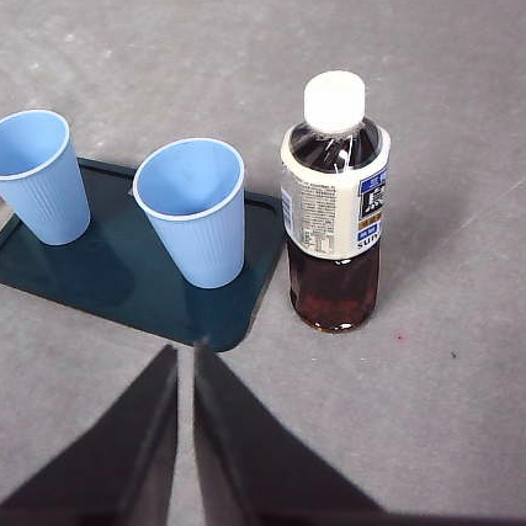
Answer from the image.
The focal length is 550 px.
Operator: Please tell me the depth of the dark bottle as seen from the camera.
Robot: 315 mm
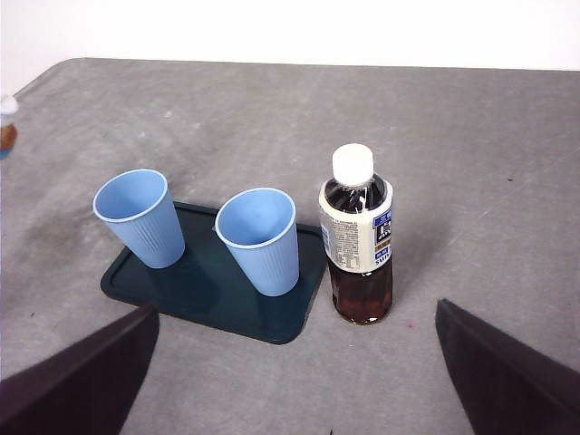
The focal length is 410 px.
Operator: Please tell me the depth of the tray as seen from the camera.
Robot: 474 mm
